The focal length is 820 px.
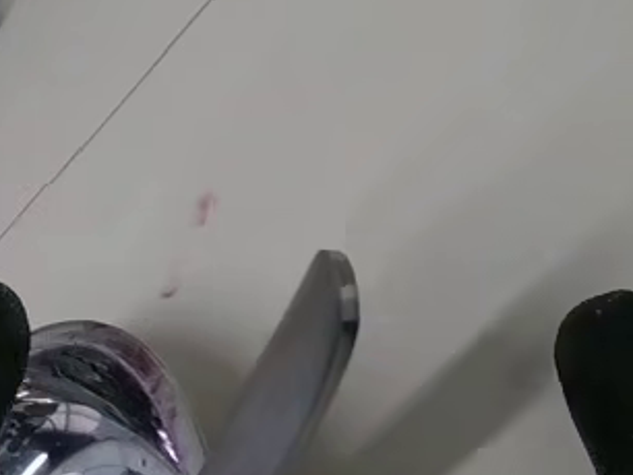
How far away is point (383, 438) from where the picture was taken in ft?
0.42

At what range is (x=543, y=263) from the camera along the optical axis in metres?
0.13

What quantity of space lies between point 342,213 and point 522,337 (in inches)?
2.00

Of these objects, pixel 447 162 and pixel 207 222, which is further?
pixel 207 222

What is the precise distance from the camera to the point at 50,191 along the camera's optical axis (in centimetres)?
27.1

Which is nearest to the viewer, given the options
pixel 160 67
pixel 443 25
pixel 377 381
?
pixel 377 381

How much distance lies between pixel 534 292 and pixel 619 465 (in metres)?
0.04

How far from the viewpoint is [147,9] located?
279mm

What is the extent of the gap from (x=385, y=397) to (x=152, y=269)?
0.09 meters

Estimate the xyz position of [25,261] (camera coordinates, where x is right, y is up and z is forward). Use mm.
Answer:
(-95, -8, 260)

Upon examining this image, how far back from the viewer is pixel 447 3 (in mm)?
174

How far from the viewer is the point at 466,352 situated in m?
0.13

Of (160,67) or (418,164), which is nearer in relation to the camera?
(418,164)

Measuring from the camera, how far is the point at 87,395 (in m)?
0.17

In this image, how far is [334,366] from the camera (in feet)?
0.30

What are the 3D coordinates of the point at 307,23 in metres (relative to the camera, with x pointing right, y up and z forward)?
(-0.003, 0.053, 0.207)

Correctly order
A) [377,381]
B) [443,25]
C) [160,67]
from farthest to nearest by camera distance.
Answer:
[160,67] > [443,25] > [377,381]

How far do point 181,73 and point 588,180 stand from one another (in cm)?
14.3

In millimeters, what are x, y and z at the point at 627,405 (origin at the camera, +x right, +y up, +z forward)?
(31, -17, 85)

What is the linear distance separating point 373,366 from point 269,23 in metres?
0.12

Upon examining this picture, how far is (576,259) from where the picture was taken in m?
0.12

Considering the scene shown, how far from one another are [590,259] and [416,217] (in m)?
0.03
